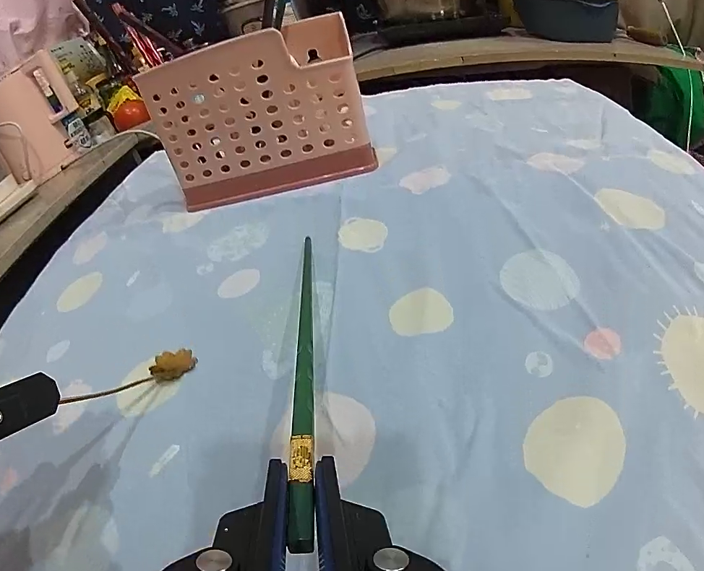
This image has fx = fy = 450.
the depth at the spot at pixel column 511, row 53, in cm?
Approx. 65.3 centimetres
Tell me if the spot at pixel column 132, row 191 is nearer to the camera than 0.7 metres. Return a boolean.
True
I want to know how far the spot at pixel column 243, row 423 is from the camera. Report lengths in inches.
Approx. 7.8 inches
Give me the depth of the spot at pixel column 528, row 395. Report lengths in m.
Approx. 0.178 metres
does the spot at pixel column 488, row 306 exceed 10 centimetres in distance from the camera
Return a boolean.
True
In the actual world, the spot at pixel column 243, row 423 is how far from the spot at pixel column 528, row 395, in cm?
Approx. 13.0 centimetres
